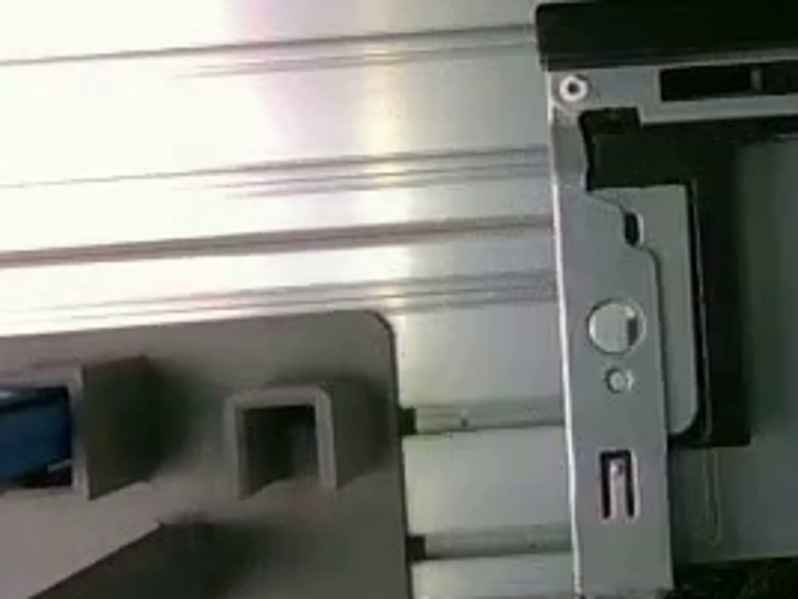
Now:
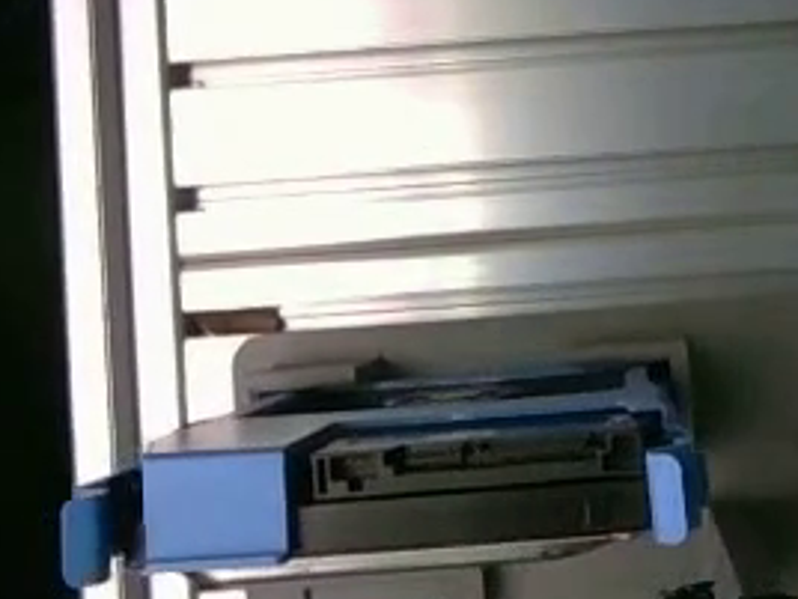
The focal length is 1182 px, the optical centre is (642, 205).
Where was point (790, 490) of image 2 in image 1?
[254, 514]
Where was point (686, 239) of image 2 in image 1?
[166, 263]
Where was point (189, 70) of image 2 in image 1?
out of view
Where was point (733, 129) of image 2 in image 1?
[216, 154]
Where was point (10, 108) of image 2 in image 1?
out of view
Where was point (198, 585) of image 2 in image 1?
out of view
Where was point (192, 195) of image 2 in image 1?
out of view
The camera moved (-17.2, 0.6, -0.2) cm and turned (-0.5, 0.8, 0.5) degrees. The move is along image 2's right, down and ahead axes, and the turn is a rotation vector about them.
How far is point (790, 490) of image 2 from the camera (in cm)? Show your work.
In image 1: (254, 514)
Lens distortion: small
Corrected for the turn = (254, 514) rotated by (0.5, -0.8, -0.5) degrees = (239, 508)
Disparity in x = 239 - 790 = -551 px
Pixels from centre = 239 - 642 = -403 px
Depth = (focal length * move right - pixels from centre * move ahead) / disparity = (1182 * (-17.2) - (-403) * (-0.2)) / (-551) = (-20330.4 - 80.6) / (-551) = -20411 / (-551) = 37.0 cm
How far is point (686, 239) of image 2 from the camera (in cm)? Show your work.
In image 1: (166, 263)
Lens distortion: small
Corrected for the turn = (166, 263) rotated by (0.5, -0.8, -0.5) degrees = (147, 257)
Disparity in x = 147 - 686 = -539 px
Pixels from centre = 147 - 642 = -495 px
Depth = (focal length * move right - pixels from centre * move ahead) / disparity = (1182 * (-17.2) - (-495) * (-0.2)) / (-539) = (-20330.4 - 99) / (-539) = -20429.4 / (-539) = 37.9 cm
